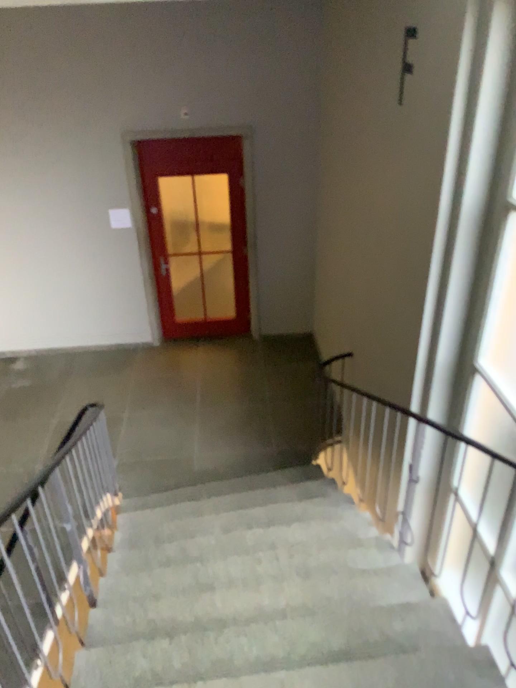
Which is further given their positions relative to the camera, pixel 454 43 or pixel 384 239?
pixel 384 239

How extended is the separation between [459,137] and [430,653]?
7.18 feet

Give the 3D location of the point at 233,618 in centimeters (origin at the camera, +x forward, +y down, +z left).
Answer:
(251, 126, 10)

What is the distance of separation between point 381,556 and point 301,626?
727mm

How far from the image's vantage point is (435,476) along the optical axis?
333 cm

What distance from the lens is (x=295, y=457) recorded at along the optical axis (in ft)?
16.0

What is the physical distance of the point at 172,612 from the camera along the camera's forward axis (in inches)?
102

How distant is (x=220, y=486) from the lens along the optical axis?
4.36 meters

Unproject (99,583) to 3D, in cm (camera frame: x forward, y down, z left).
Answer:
(296, 130, 83)

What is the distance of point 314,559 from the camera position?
9.82ft

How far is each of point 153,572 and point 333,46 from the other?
14.4 feet

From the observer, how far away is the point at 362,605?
8.33ft

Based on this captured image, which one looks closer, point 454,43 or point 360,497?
point 454,43

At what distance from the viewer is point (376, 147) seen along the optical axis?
3764 mm

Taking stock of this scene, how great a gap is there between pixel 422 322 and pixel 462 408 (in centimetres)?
54

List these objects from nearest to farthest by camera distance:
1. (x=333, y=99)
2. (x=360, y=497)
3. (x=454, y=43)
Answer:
(x=454, y=43) → (x=360, y=497) → (x=333, y=99)

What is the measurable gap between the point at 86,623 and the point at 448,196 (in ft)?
8.67

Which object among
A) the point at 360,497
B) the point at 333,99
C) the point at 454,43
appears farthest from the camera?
the point at 333,99

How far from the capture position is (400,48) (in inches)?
125

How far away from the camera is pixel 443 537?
131 inches

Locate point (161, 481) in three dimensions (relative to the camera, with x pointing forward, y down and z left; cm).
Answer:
(456, 117, 78)

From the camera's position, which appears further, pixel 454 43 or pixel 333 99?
pixel 333 99

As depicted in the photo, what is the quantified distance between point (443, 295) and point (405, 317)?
19.0 inches
